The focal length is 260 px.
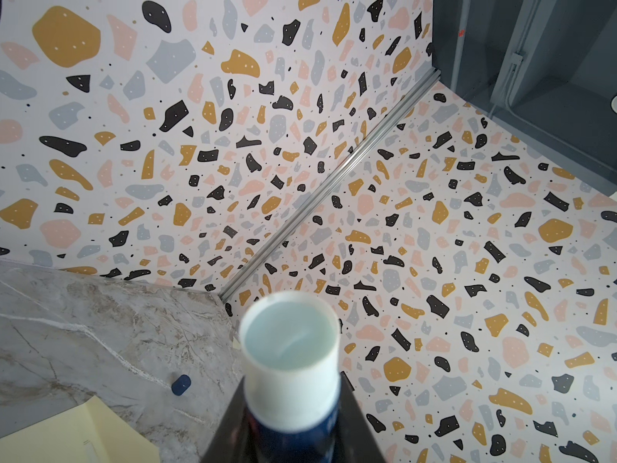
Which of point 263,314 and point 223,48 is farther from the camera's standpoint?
point 223,48

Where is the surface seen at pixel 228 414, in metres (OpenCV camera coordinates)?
(-0.024, 0.050, 0.072)

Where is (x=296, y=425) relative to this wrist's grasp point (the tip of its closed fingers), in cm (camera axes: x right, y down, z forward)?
(0.2, -1.3, -3.3)

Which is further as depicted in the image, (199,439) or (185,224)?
(185,224)

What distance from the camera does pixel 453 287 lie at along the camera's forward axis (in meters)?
0.682

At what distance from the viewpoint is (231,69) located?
0.457 m

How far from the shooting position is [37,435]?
11.00 inches

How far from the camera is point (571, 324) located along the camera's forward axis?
59.2 centimetres

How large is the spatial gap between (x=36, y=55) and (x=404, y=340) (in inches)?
32.68

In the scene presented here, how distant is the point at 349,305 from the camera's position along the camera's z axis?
29.43 inches

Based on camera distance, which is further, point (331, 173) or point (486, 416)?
point (331, 173)

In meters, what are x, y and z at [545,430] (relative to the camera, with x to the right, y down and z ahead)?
(0.498, 0.392, 0.549)

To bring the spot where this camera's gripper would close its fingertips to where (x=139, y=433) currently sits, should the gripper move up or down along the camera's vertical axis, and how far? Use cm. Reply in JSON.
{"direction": "down", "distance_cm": 23.0}

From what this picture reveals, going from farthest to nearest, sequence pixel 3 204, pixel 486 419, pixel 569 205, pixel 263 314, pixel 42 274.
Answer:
pixel 569 205, pixel 486 419, pixel 42 274, pixel 3 204, pixel 263 314

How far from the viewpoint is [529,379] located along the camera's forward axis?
1.912ft

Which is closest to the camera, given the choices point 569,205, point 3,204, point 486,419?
point 3,204

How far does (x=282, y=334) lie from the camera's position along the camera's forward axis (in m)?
0.060

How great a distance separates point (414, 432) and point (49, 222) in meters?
0.857

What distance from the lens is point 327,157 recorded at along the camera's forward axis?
2.546 feet

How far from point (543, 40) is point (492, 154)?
1.998m

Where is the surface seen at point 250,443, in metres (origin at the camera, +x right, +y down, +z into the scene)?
(-0.016, 0.056, 0.070)

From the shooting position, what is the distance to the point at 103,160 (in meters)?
0.414

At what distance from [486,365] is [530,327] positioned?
127 millimetres

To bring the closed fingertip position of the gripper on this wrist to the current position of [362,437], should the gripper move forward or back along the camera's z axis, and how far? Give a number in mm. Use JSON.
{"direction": "back", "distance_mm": 29}

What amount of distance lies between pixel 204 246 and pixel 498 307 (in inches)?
29.72

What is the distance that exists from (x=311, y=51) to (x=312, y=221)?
44.0cm

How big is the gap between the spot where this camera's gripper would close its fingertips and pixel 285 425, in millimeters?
35
